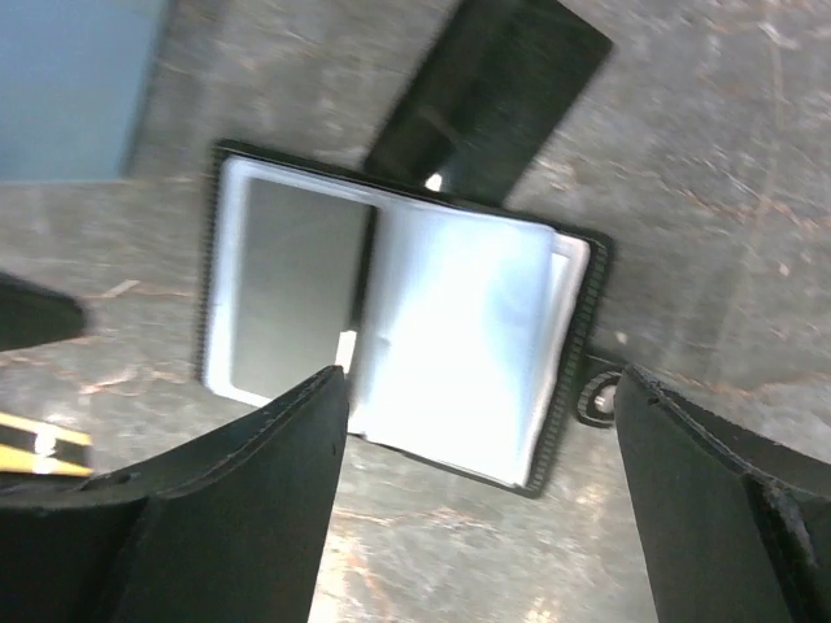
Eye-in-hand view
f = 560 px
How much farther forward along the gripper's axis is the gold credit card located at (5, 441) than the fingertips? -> 4.7 cm
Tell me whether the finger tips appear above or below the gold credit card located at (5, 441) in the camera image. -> Above
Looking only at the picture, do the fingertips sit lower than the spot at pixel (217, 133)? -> Yes
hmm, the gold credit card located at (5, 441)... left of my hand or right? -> Left
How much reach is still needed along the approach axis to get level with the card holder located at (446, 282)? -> 6.0 cm
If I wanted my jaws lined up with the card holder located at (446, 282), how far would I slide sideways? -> 1.4 cm left
